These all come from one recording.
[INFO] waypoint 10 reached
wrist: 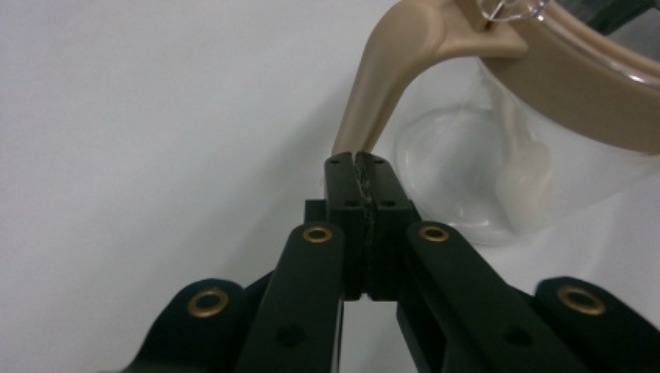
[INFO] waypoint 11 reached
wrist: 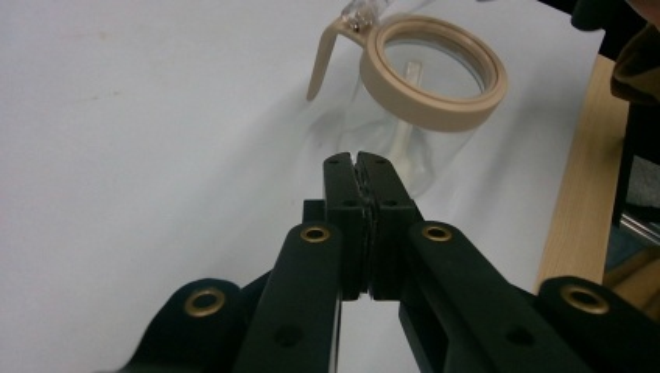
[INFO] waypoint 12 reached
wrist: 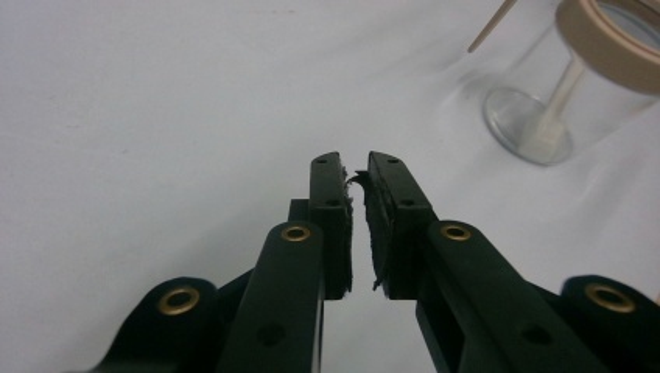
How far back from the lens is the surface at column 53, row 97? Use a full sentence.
The surface at column 53, row 97 has a depth from the camera of 0.192 m.
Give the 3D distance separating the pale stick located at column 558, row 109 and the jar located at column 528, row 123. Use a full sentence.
The segment joining the pale stick located at column 558, row 109 and the jar located at column 528, row 123 has a length of 0.021 m.
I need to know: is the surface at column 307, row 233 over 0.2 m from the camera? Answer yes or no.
No.
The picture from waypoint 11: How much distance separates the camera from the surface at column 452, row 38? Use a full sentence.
Seen from the camera, the surface at column 452, row 38 lies at a depth of 0.200 m.
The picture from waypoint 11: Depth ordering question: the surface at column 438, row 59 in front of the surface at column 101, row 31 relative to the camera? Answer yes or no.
Yes.
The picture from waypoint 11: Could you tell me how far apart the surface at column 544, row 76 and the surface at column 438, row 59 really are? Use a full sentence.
The segment joining the surface at column 544, row 76 and the surface at column 438, row 59 has a length of 0.245 m.
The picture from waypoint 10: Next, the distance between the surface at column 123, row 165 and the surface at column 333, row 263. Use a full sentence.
The estimated distance from the surface at column 333, row 263 to the surface at column 123, row 165 is 0.121 m.
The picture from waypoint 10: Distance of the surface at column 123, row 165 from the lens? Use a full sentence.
The surface at column 123, row 165 has a depth from the camera of 0.145 m.
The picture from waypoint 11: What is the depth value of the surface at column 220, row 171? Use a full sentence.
The distance from the camera to the surface at column 220, row 171 is 0.227 m.
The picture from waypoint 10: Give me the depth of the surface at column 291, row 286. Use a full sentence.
The surface at column 291, row 286 lies at roughly 0.061 m from the camera.
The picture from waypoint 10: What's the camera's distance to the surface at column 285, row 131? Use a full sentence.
The distance between the lens and the surface at column 285, row 131 is 0.162 m.
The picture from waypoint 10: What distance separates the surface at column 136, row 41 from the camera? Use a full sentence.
The surface at column 136, row 41 has a depth from the camera of 0.178 m.
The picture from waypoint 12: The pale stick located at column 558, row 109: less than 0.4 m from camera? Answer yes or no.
Yes.
